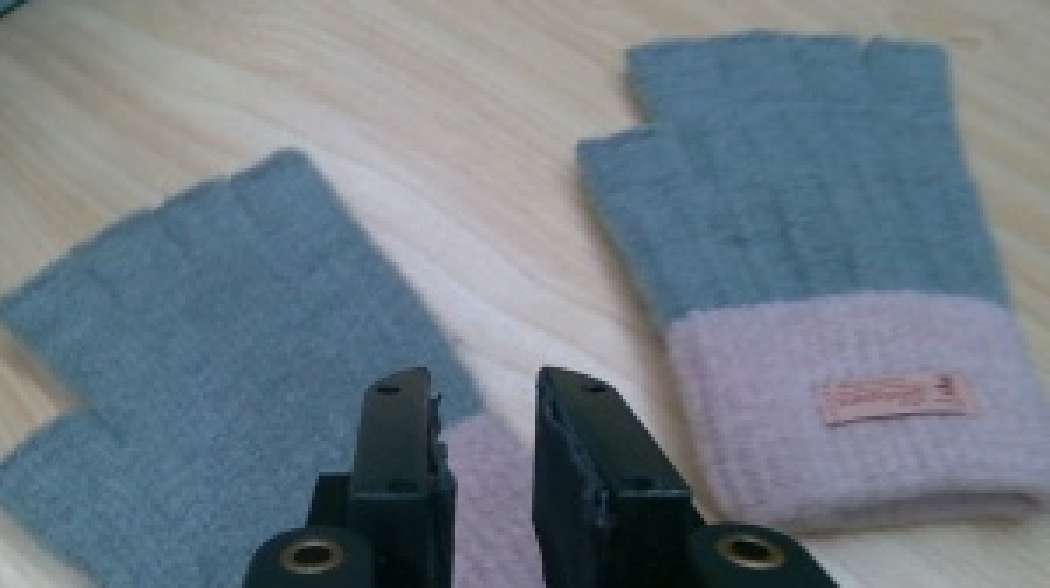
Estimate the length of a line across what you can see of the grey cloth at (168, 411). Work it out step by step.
Physical span ≈ 10.4 cm
Edge pixels: (27, 524), (372, 249)
Span in the image = √((372 - 27)² + (524 - 249)²) = 441 px
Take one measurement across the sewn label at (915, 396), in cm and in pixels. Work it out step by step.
Physical span ≈ 3.3 cm
Edge pixels: (820, 404), (970, 392)
Span in the image = √((970 - 820)² + (404 - 392)²) = 150 px
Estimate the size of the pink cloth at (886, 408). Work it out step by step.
Physical span ≈ 7.9 cm
Edge pixels: (692, 421), (1045, 398)
Span in the image = √((1045 - 692)² + (421 - 398)²) = 354 px
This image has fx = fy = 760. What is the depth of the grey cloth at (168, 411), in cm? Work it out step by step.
Distance = focal length · physical span / span in the image = 760 · 10.4 / 441 = 17.9 cm
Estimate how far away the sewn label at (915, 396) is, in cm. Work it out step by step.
Distance = focal length · physical span / span in the image = 760 · 3.3 / 150 = 16.7 cm
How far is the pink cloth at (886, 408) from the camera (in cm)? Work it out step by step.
Distance = focal length · physical span / span in the image = 760 · 7.9 / 354 = 17.0 cm
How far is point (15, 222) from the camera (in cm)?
21.6
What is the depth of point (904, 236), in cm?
19.2
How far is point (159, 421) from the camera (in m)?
0.177
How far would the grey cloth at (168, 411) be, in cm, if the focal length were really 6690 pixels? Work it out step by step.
Distance = focal length · physical span / span in the image = 6690 · 10.4 / 441 = 157.8 cm
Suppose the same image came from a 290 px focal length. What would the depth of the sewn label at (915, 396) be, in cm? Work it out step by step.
Distance = focal length · physical span / span in the image = 290 · 3.3 / 150 = 6.4 cm
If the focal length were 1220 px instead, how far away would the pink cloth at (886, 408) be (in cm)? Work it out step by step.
Distance = focal length · physical span / span in the image = 1220 · 7.9 / 354 = 27.2 cm
